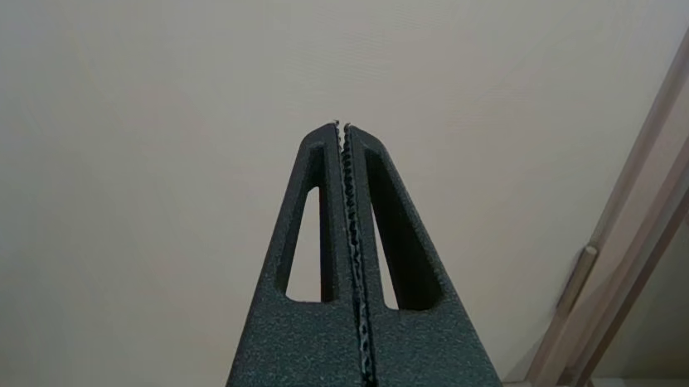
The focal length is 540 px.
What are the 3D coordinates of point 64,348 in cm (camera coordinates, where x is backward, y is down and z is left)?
(-72.8, 22.1, 39.9)

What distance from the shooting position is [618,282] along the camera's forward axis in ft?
2.306

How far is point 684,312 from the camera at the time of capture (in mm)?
725

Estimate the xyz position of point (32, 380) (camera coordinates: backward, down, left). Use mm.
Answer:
(-772, 286, 473)

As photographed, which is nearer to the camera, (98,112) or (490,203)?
(98,112)

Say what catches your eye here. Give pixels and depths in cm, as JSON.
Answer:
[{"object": "cream door", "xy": [128, 78], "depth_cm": 48.2}]

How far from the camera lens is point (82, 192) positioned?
0.559 metres

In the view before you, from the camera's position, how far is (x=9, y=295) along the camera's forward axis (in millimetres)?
650

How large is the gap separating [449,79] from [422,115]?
0.045 metres

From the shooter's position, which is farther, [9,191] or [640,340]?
[640,340]

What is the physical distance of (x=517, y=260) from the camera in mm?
692

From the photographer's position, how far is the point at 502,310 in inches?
29.71

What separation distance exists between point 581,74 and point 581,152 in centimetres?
9.6

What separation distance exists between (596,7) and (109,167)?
1.621 feet

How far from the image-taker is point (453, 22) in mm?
483

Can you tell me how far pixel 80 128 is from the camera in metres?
0.510

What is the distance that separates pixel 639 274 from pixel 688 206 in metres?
0.113

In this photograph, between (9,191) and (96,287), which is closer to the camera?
(9,191)
